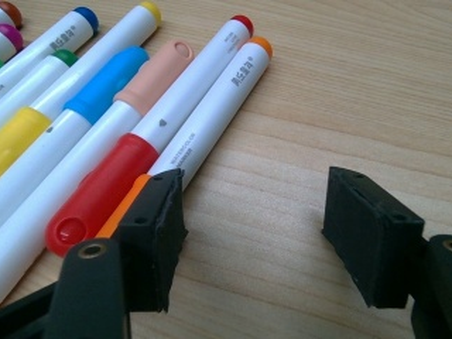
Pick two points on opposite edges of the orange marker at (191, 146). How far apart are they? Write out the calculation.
True span ~ 1.3 cm
Opposite edges: (177, 135), (204, 156)
Span in the image = sqrt((204 - 177)**2 + (156 - 135)**2) = 34 px
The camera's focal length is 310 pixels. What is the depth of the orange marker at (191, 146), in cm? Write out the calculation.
Depth = focal length * true span / span in the image = 310 * 1.3 / 34 = 11.9 cm
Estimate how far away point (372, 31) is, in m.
0.166
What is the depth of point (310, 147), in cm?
12.8
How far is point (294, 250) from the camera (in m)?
0.106
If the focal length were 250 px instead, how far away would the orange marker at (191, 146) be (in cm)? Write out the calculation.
Depth = focal length * true span / span in the image = 250 * 1.3 / 34 = 9.6 cm
